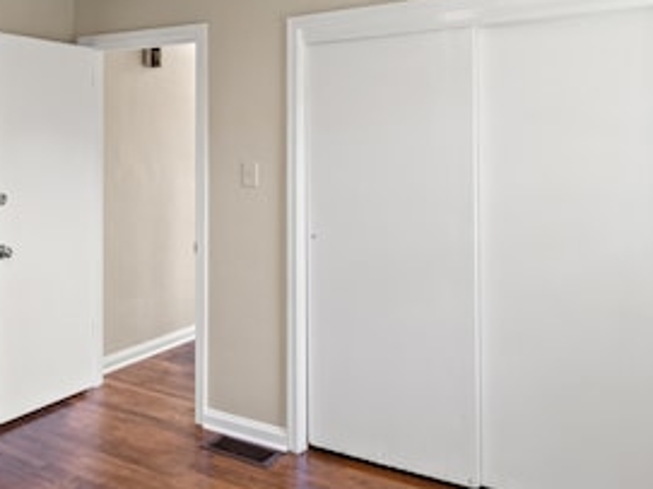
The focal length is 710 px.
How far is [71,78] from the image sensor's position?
11.7ft

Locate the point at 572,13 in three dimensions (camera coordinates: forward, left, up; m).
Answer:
(2.85, -0.88, 0.87)

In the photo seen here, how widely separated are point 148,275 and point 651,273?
2.98 meters

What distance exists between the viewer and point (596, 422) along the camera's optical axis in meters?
3.04

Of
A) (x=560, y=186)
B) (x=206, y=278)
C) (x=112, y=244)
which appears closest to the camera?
(x=560, y=186)

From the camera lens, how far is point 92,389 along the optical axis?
4.05m

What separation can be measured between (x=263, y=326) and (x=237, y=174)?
73cm

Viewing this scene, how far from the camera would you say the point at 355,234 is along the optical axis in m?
3.30

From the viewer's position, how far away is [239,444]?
3.49 m

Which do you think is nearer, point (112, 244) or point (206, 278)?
point (206, 278)

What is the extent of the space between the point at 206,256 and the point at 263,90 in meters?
0.87

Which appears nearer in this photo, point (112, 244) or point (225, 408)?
point (225, 408)

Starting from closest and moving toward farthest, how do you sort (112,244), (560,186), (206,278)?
(560,186), (206,278), (112,244)

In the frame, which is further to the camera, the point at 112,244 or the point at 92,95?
the point at 112,244

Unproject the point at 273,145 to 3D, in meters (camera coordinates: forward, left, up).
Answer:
(3.36, 0.26, 0.47)

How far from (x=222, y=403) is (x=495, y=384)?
125 centimetres

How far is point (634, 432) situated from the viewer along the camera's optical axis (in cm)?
300

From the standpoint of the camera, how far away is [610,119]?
9.46 feet

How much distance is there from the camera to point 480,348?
10.4ft

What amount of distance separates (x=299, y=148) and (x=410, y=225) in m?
0.59

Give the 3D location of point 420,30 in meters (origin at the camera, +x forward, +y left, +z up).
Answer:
(3.08, -0.37, 0.91)

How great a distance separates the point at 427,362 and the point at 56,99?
219cm

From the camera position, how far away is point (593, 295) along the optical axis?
2.98 metres
